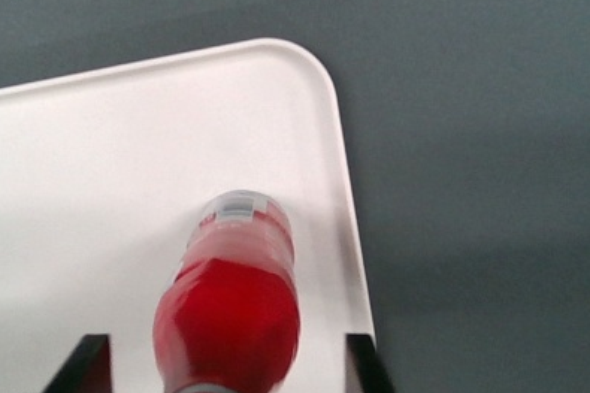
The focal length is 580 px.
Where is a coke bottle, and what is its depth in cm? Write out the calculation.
Pixel: (227, 313)
Edge pixels: (156, 350), (291, 363)
Size in the image = sqrt((291 - 156)^2 + (363 - 350)^2) = 136 px
True size ≈ 4.2 cm
Depth = focal length * true size / size in the image = 580 * 4.2 / 136 = 17.9 cm
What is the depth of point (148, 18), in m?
0.29
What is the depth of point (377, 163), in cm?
30.0
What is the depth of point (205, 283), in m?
0.19
